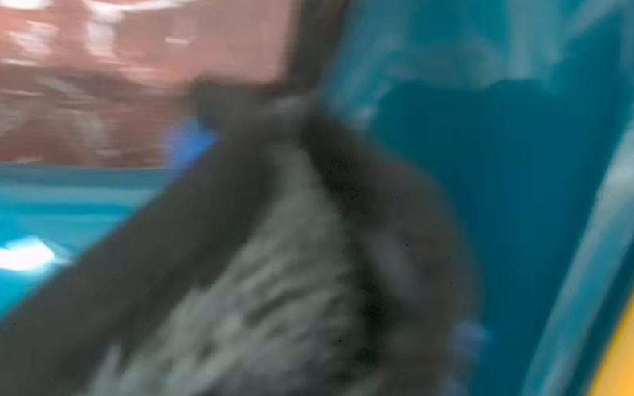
The camera's distance to pixel (53, 104) comes out to 167 millimeters.
By my estimate, pixel (151, 157) is 168 millimeters from the camera.
The photo places pixel (1, 56) at a depth of 165 millimeters.
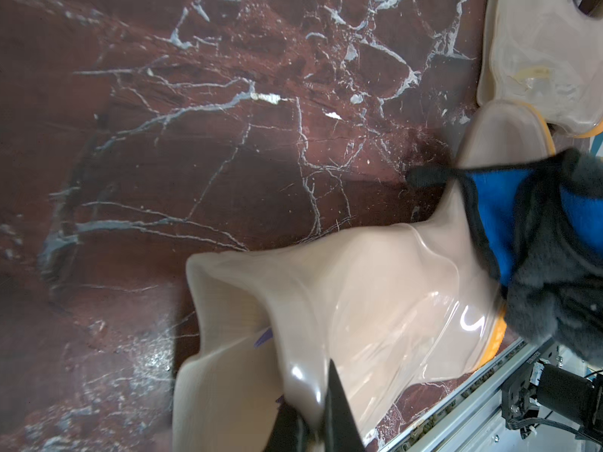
The camera's distance to pixel (73, 203) comes out to 128 millimeters.
By my estimate, pixel (232, 93) is 158 millimeters from the camera.
The photo places pixel (269, 141) at a depth of 171 millimeters.
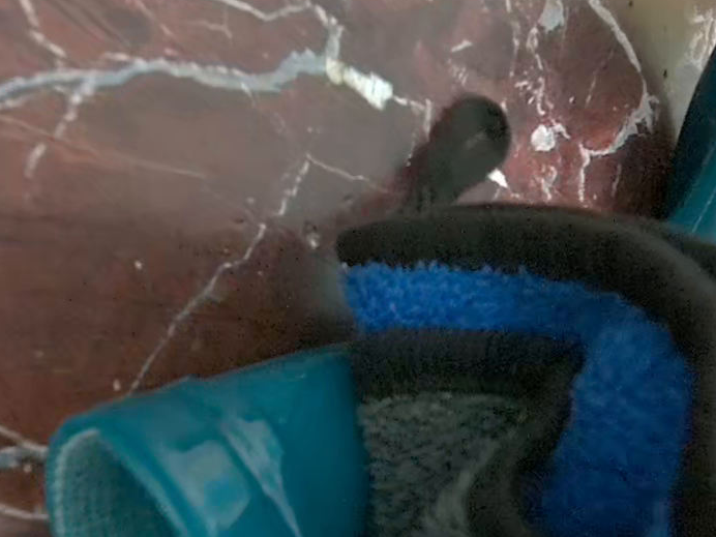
The camera's distance to pixel (204, 238) comes out to 122 millimeters.
By my estimate, pixel (130, 290) is 111 millimeters from the camera.
The photo places pixel (486, 118) at a depth of 185 millimeters.
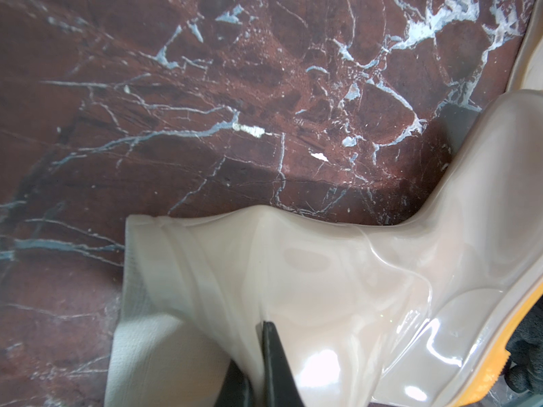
The camera's distance to pixel (254, 71) comes out to 132 millimeters.
By my estimate, pixel (134, 327) is 120 millimeters from the camera.
The photo places pixel (69, 160) at a depth of 100 millimeters.
